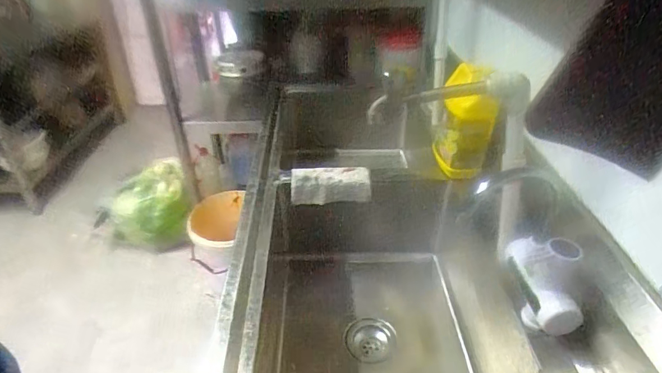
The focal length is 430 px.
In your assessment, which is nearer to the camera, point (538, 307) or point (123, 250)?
point (538, 307)

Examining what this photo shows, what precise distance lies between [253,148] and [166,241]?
0.522 meters

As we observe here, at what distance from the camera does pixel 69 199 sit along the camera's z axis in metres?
1.844

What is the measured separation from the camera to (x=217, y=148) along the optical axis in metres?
2.026

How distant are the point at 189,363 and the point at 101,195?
0.810 meters

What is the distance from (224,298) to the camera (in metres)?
1.606

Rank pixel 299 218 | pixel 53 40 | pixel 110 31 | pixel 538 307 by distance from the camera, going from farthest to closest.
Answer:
pixel 110 31
pixel 53 40
pixel 299 218
pixel 538 307

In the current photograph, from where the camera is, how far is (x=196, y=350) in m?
1.547

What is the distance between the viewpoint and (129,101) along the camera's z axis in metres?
2.463

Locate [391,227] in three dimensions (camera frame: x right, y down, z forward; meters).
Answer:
(0.153, 0.103, 1.078)

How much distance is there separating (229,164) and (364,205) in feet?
4.058

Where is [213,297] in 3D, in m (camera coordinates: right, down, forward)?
(-0.449, 0.423, 1.623)

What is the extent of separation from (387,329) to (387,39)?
2.234ft

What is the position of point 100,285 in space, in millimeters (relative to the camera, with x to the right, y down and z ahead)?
(-919, 392, 1693)

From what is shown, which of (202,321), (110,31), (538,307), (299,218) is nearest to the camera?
(538,307)

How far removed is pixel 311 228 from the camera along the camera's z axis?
105.5 centimetres

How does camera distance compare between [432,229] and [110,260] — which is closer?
[432,229]

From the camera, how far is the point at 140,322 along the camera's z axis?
1.636 m

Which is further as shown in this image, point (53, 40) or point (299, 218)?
point (53, 40)

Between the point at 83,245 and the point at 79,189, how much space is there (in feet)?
0.840

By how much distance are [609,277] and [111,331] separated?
1645 millimetres

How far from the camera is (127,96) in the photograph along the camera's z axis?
2.459 meters

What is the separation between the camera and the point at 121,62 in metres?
2.336
